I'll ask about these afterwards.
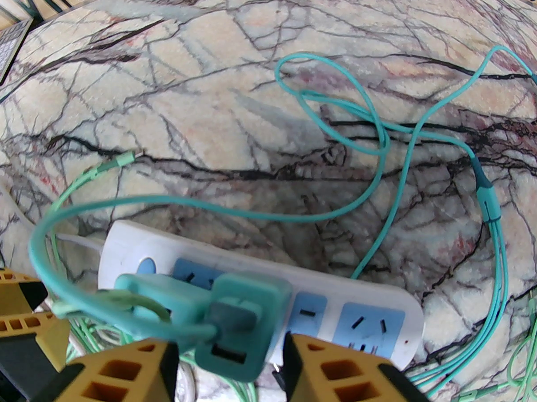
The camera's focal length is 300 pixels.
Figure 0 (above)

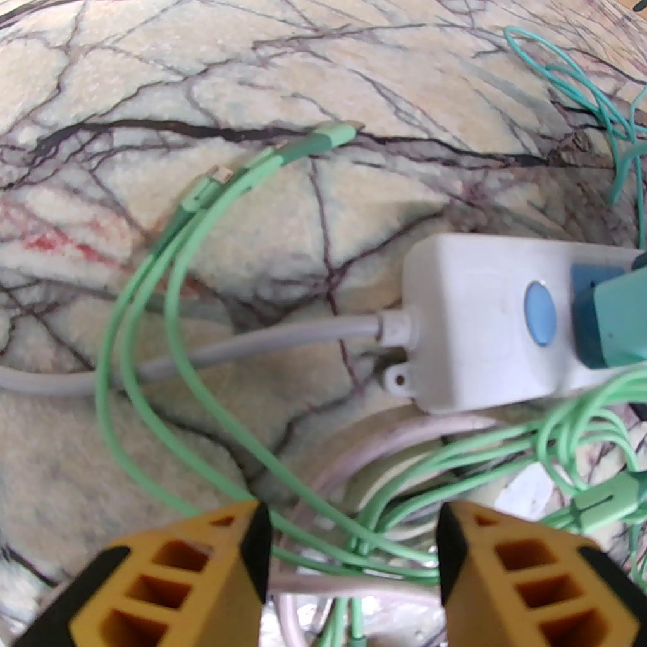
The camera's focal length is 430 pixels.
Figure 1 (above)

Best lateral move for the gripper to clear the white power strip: left.
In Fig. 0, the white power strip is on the left.
